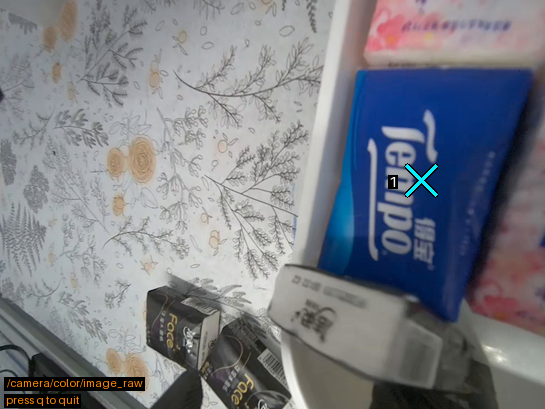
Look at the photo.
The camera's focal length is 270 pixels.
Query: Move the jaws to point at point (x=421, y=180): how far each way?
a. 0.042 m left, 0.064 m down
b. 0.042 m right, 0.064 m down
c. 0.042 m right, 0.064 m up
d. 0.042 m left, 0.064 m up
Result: c
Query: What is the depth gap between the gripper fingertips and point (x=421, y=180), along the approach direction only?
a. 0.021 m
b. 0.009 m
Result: a
